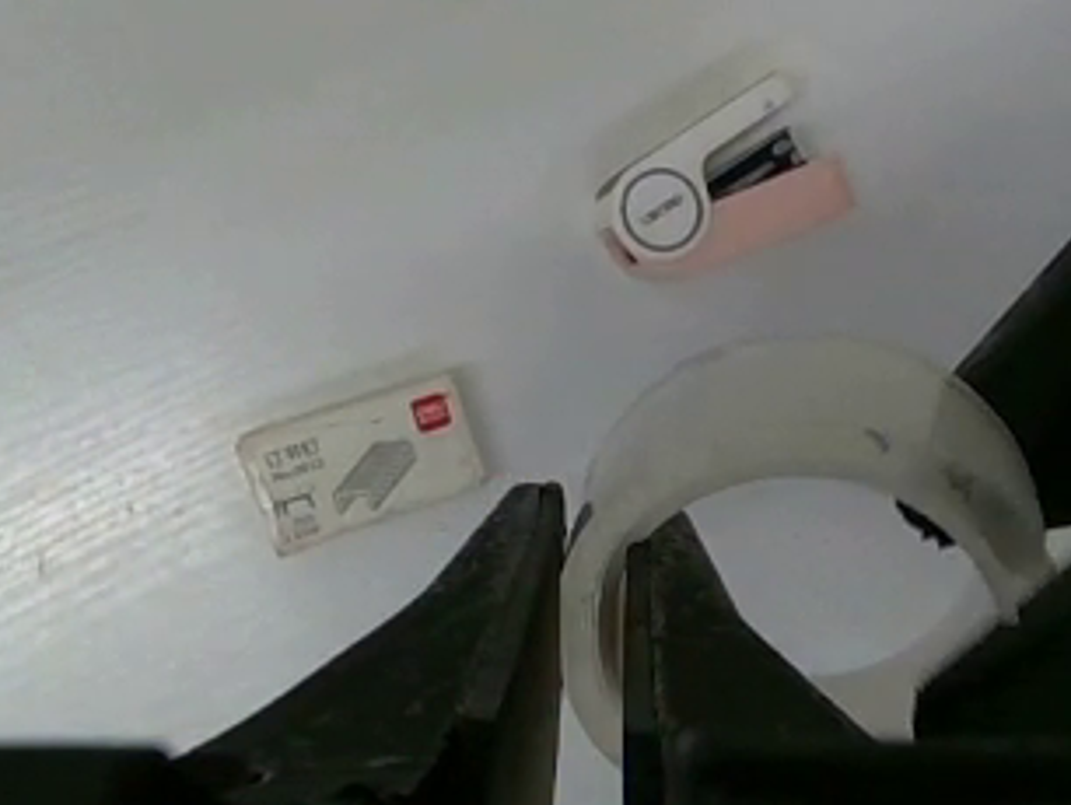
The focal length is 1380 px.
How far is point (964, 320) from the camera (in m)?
0.390
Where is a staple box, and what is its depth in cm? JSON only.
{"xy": [362, 470], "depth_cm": 33.6}
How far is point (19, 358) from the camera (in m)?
0.331
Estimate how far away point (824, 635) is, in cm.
37.6
